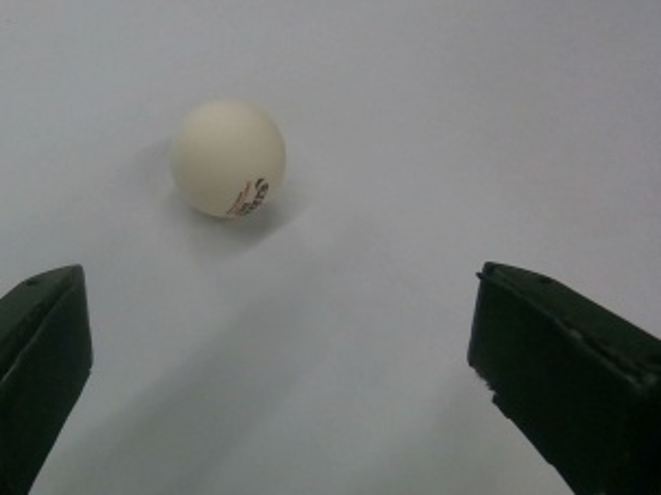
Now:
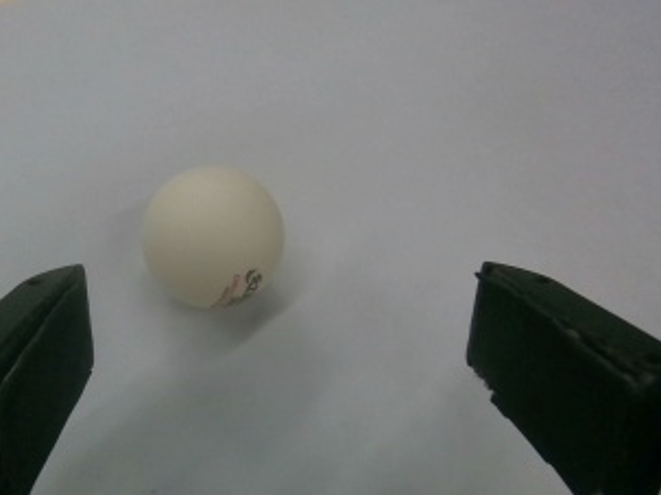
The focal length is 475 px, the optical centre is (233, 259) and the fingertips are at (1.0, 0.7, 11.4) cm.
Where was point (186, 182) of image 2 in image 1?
[207, 111]
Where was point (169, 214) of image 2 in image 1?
[191, 138]
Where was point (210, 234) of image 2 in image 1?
[227, 150]
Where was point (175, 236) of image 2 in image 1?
[198, 153]
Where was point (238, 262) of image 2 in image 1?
[249, 174]
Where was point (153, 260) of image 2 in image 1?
[180, 175]
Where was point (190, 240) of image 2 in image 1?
[211, 156]
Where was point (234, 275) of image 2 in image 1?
[246, 182]
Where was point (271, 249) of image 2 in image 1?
[276, 165]
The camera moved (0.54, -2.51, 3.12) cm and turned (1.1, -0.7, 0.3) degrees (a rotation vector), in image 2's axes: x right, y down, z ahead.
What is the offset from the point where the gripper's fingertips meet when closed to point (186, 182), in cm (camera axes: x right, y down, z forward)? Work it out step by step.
Same point in image 1: (207, 111)
Lens distortion: small
Corrected for the turn = (207, 111) rotated by (-1.1, 0.7, -0.3) degrees = (212, 121)
Shift in y = 121 - 182 = -61 px
Pixels from centre = 121 - 259 = -138 px
Depth = (focal length · move down - pixels from centre · move ahead) / shift = (475 · (-2.51) - (-138) · 3.12) / (-61) = (-1192.25 - (-430.56)) / (-61) = -761.69 / (-61) = 12.5 cm
Right of the camera = (x - centre x) · depth / focal length = (186 - 233) · 12.5 / 475 = -1.2 cm
Down from the camera = (y - centre y) · depth / focal length = (182 - 259) · 12.5 / 475 = -2.0 cm
From the fingertips = (right, down, depth) - fingertips = (-1.2, -2.0, 12.5) - (1.0, 0.7, 11.4) = (-2.2, -2.7, 1.1) cm
Is that point where the fingertips would close? no
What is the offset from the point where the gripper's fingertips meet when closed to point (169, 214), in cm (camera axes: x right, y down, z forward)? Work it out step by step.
Same point in image 1: (191, 138)
Lens distortion: small
Corrected for the turn = (191, 138) rotated by (-1.1, 0.7, -0.3) degrees = (196, 148)
Shift in y = 148 - 214 = -66 px
Pixels from centre = 148 - 259 = -111 px
Depth = (focal length · move down - pixels from centre · move ahead) / shift = (475 · (-2.51) - (-111) · 3.12) / (-66) = (-1192.25 - (-346.32)) / (-66) = -845.93 / (-66) = 12.8 cm
Right of the camera = (x - centre x) · depth / focal length = (169 - 233) · 12.8 / 475 = -1.7 cm
Down from the camera = (y - centre y) · depth / focal length = (214 - 259) · 12.8 / 475 = -1.2 cm
From the fingertips = (right, down, depth) - fingertips = (-1.7, -1.2, 12.8) - (1.0, 0.7, 11.4) = (-2.7, -1.9, 1.4) cm
Is that point where the fingertips would close? no
